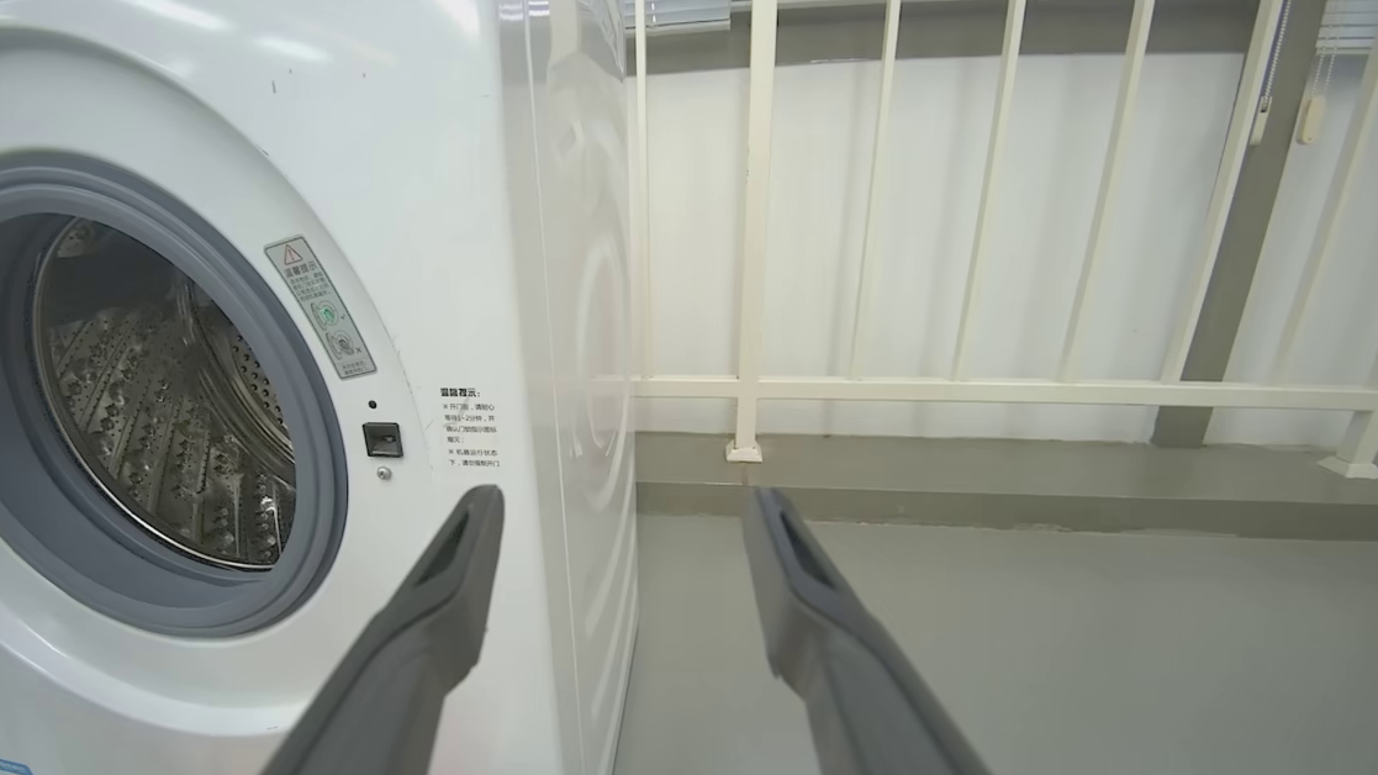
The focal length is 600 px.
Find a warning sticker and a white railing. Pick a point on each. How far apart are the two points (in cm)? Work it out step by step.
Warning sticker: pixel (294, 259), depth: about 34.4 cm
White railing: pixel (749, 385), depth: about 130.7 cm
Offset across the image: about 50.2 cm
Depth offset = 130.7 - 34.4 = 96.3 cm
Total distance = sqrt(offset across the image^2 + depth offset^2) = sqrt(50.2^2 + 96.3^2) = 108.6 cm
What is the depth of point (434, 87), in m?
0.280
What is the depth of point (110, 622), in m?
0.491
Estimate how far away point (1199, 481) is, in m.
1.140
